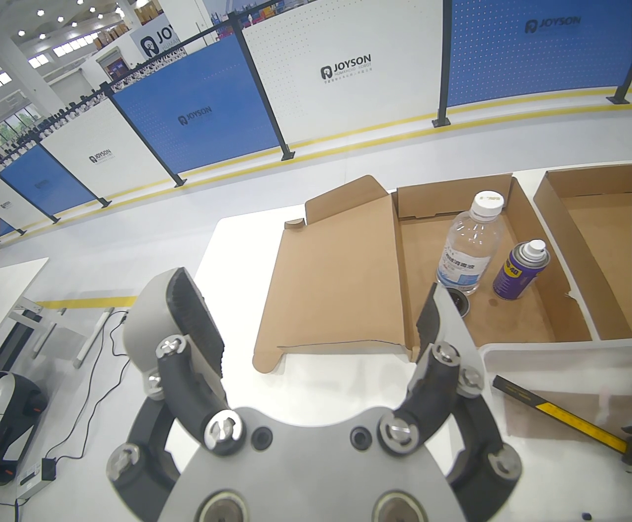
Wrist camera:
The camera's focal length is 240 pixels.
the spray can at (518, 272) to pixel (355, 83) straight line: 2.27 m
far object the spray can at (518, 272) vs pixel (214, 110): pixel (214, 110)
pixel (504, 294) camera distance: 0.35 m
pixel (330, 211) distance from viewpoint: 0.53 m
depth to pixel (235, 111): 2.21 m
